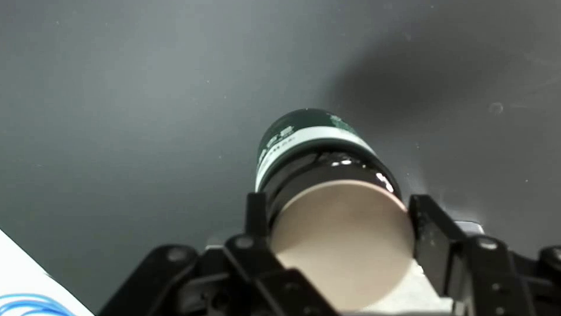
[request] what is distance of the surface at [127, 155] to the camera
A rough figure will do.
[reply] around 42 cm
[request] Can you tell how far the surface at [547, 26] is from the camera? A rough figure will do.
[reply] around 32 cm
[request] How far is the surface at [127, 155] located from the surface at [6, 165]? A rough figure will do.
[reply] around 15 cm
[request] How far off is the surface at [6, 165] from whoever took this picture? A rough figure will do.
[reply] around 45 cm
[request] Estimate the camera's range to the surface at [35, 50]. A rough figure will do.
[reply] around 39 cm
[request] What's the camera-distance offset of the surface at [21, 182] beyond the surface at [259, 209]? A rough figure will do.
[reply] around 31 cm
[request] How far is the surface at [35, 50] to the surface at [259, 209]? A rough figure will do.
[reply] around 34 cm
